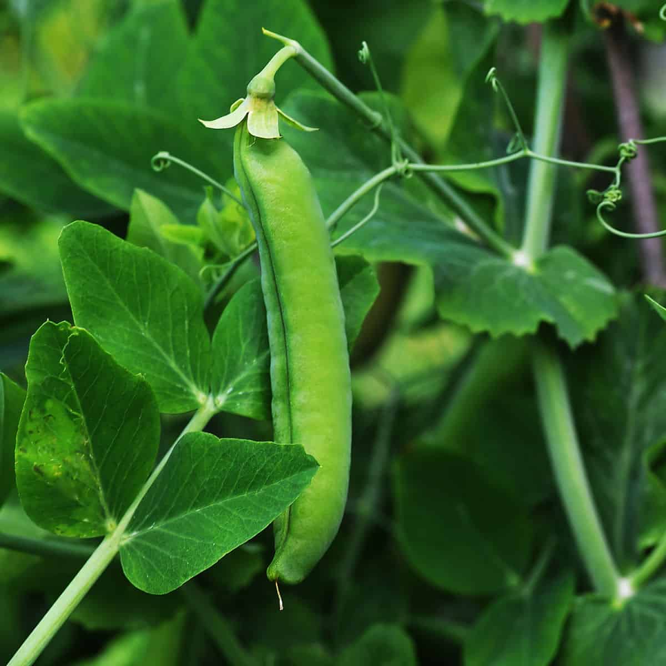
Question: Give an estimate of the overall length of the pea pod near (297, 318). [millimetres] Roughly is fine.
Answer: About 77mm

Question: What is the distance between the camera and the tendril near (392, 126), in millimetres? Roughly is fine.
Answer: About 224mm

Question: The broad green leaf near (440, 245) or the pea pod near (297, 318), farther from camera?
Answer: The broad green leaf

